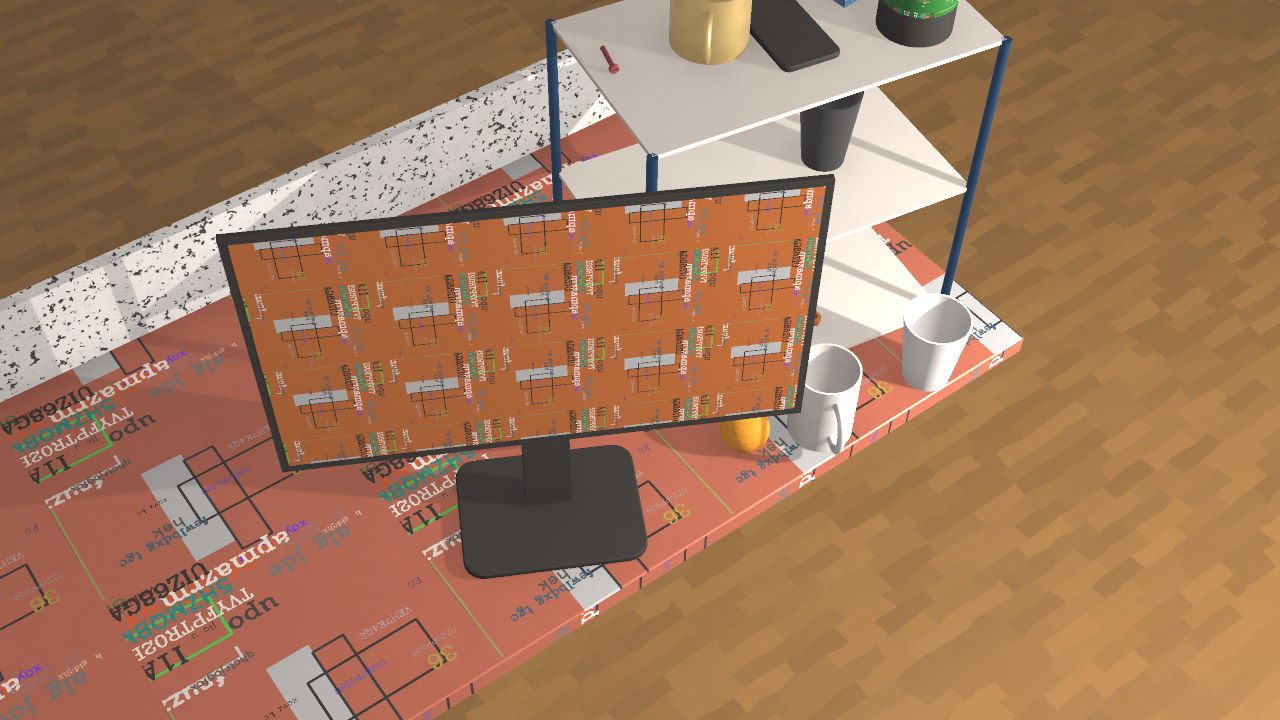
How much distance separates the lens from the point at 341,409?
161.9 centimetres

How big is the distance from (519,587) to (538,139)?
765 millimetres

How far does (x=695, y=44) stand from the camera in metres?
1.650

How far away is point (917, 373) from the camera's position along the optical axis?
6.349ft

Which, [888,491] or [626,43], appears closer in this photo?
[626,43]

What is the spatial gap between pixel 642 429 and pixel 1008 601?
1.323 meters

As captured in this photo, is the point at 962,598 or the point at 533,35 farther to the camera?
the point at 533,35

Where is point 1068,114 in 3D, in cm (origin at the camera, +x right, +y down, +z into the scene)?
(105.4, -60.4, 370.3)

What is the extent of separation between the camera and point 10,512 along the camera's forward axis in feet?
5.976

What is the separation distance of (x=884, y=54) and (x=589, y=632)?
1.404 meters

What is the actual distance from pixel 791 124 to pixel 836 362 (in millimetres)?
319

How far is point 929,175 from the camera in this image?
188.8cm

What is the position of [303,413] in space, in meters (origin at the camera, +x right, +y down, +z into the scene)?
(-0.361, 0.057, 1.614)

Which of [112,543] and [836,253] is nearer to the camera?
[112,543]

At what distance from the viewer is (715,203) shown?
1.470 meters

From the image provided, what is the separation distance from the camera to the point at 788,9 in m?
1.721

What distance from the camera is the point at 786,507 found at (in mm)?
2932
